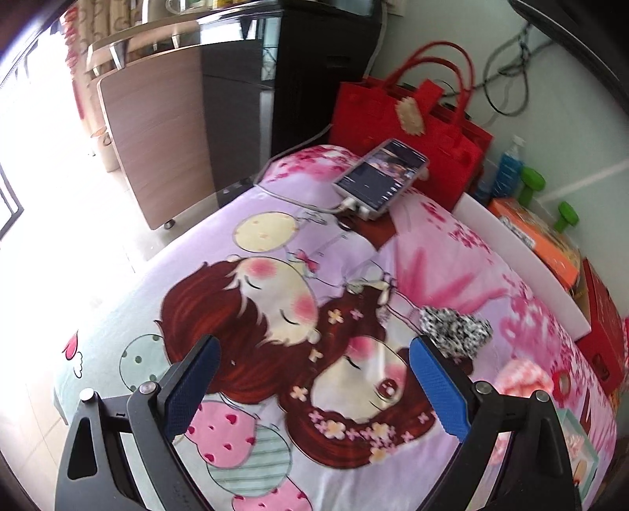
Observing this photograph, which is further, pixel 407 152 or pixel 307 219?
pixel 407 152

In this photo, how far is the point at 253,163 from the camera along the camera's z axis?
1.680 ft

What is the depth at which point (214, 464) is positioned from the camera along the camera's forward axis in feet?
0.454

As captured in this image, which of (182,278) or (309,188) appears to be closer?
(182,278)

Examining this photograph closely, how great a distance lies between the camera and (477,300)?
0.257 metres

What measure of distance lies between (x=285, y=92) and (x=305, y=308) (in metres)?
0.389

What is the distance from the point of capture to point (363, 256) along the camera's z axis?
264mm

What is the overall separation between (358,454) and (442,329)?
136 millimetres

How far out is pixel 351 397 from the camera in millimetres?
186

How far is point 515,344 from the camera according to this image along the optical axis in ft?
0.749

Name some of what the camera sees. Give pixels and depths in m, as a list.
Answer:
- red felt bag (397, 118): 0.349 m
- phone (381, 175): 0.312 m

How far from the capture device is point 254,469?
143 millimetres

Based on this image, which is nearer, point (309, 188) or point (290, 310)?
point (290, 310)

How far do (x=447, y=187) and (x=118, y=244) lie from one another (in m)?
1.224

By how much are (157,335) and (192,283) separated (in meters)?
0.061

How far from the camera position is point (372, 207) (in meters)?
0.290

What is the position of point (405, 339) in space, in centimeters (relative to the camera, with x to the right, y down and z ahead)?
(9.0, 6.7, 22.0)

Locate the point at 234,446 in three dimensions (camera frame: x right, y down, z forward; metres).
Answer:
(-0.064, 0.143, 0.151)
